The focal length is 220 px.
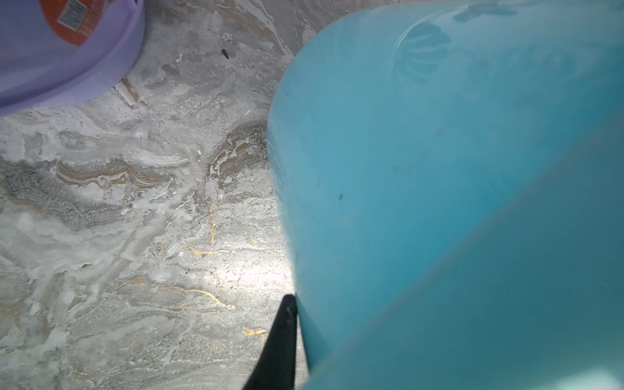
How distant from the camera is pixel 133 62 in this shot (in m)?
0.181

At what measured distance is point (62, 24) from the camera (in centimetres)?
10.6

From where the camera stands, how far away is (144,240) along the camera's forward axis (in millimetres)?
208

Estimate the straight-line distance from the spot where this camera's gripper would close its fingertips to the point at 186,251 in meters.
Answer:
0.176

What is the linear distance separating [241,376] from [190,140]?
25.1 cm

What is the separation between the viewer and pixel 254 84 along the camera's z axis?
222 mm

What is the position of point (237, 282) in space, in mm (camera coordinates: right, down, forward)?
(-78, 100, 241)

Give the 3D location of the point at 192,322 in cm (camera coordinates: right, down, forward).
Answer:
(-12.2, 13.5, 23.0)

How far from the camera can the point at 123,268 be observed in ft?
0.676

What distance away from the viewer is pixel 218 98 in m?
0.214

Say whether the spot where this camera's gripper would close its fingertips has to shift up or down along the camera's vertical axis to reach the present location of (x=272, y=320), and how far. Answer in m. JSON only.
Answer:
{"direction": "down", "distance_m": 0.098}

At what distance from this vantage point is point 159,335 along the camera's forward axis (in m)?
0.223

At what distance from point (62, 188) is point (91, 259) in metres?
0.062

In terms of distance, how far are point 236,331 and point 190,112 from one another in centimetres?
22.3

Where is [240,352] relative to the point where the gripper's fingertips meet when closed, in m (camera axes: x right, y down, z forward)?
(-0.077, 0.127, 0.153)

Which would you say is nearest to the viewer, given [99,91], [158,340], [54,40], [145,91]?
[54,40]

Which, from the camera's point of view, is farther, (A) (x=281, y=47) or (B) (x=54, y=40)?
(A) (x=281, y=47)

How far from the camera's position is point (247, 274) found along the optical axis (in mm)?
244

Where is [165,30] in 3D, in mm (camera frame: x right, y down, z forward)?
(-126, -129, 193)

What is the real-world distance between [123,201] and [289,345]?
210 millimetres

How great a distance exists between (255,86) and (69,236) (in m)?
0.209

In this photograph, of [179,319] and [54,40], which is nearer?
[54,40]

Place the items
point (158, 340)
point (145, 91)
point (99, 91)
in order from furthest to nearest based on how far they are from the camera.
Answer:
point (158, 340) → point (145, 91) → point (99, 91)

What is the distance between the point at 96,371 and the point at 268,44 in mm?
345

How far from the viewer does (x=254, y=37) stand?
216 mm
